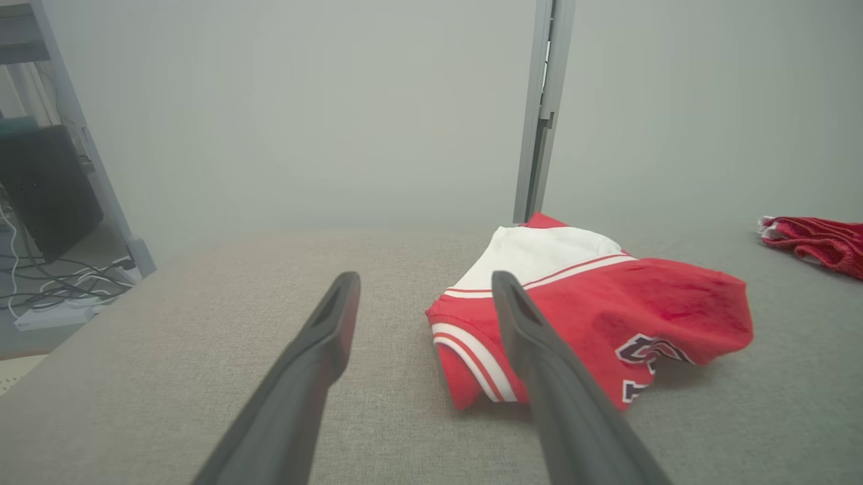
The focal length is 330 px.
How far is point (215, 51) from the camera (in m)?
0.622
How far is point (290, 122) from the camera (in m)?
0.691
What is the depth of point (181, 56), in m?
0.622
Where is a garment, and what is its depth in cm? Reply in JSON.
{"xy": [606, 324], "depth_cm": 19.5}
